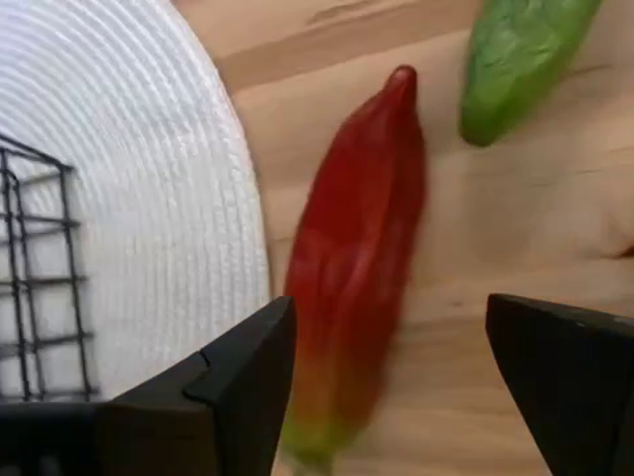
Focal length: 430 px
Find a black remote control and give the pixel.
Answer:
I can't find the black remote control in this picture.
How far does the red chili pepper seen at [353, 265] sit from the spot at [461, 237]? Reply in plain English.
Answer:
Close to 0.044 m.
